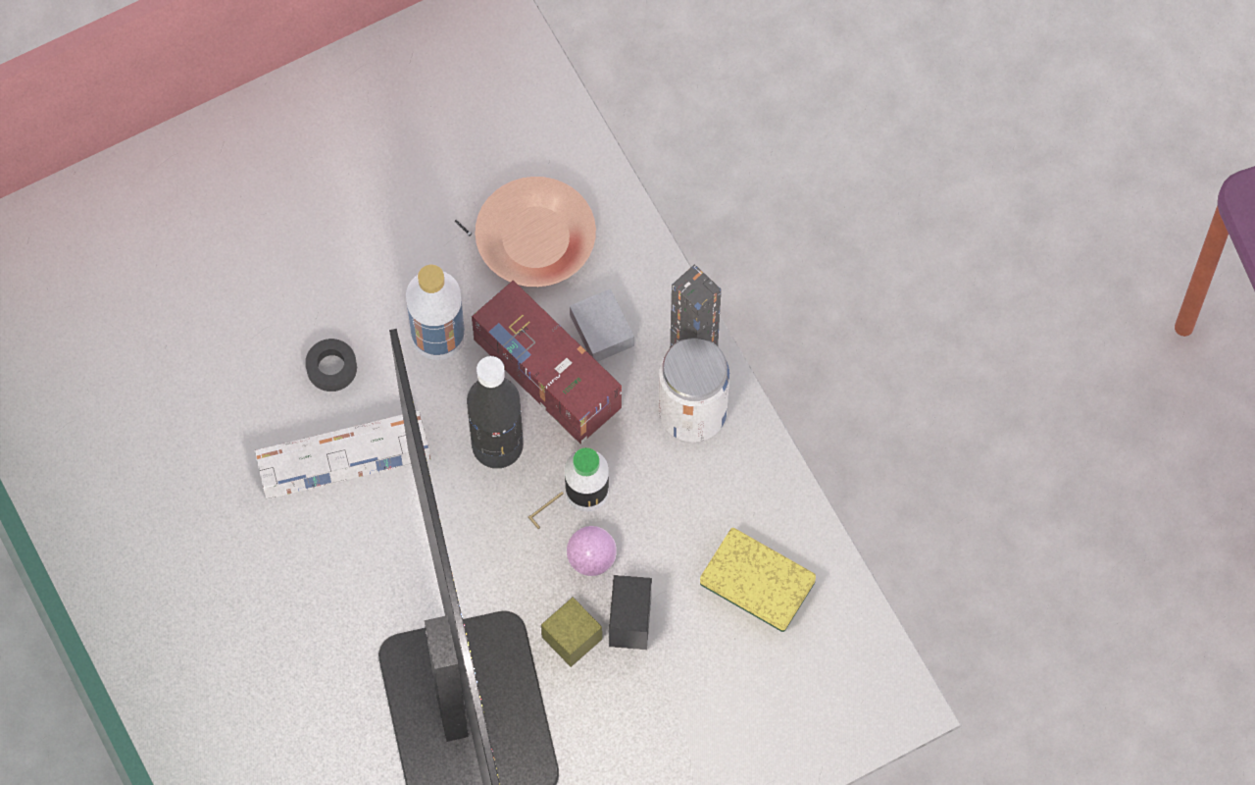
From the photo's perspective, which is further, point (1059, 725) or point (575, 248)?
point (1059, 725)

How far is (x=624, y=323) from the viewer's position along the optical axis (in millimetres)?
4270

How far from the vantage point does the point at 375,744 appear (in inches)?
161.90

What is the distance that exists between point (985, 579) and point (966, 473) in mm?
161

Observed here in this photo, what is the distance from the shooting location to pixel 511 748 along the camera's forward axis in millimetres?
4100

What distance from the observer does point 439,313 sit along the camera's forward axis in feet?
13.680

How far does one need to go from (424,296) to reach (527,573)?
0.337 m

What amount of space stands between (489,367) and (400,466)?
0.256m

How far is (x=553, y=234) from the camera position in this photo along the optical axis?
4.341 metres

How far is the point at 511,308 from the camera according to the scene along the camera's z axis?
4.231 m

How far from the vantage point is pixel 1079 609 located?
16.916 feet

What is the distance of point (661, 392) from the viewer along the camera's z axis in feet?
13.669

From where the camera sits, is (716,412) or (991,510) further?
(991,510)

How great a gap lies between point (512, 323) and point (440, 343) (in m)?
0.088

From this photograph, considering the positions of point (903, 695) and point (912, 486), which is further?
point (912, 486)

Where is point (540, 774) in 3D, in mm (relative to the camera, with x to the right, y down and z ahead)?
(-97, 426, 4089)

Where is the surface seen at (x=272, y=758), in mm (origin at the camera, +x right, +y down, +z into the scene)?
(-398, 409, 4106)
